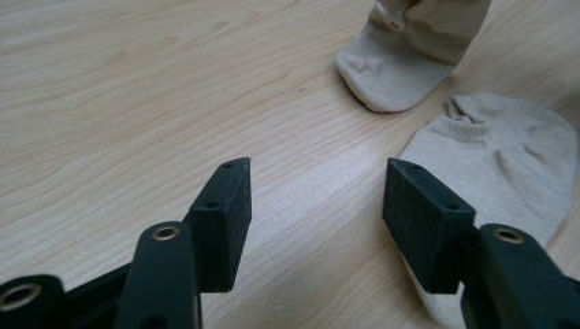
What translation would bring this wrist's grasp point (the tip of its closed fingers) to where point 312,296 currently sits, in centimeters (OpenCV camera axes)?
(0.0, 5.2, 1.9)

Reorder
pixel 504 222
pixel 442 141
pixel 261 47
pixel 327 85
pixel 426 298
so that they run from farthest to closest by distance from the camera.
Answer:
pixel 261 47
pixel 327 85
pixel 442 141
pixel 504 222
pixel 426 298

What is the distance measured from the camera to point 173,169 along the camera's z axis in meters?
0.170

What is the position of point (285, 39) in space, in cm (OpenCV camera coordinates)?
(-0.4, -11.1, 26.1)

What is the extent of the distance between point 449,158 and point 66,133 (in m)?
0.236

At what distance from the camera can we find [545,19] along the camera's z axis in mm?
317

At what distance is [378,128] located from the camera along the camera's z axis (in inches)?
7.89

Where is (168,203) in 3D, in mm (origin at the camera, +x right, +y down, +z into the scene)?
(-64, 20, 157)

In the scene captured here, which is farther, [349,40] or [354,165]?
[349,40]

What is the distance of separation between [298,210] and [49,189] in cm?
13.3

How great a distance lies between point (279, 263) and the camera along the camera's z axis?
0.141 meters

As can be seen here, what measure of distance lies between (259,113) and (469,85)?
17.0 centimetres

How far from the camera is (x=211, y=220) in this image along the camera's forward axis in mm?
70

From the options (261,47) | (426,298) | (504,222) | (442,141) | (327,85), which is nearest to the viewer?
(426,298)

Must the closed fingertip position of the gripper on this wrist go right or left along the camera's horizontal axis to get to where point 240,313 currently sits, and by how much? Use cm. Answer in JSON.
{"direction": "left", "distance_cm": 3.1}

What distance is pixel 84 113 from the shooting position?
7.60 inches

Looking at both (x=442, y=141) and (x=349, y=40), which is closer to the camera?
(x=442, y=141)

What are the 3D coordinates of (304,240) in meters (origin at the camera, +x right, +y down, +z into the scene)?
(0.007, 0.038, 0.149)

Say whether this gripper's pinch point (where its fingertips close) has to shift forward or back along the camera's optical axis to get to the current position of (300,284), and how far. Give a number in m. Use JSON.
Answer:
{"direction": "forward", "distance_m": 0.022}

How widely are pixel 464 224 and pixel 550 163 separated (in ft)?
0.504

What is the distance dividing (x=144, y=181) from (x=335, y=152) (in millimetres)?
112

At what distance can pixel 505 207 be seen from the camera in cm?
16.0

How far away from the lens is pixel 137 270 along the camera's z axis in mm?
55

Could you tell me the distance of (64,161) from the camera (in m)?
0.169

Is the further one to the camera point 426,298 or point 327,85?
point 327,85

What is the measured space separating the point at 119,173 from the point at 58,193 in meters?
0.031

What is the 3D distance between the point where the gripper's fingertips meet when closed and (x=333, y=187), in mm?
58
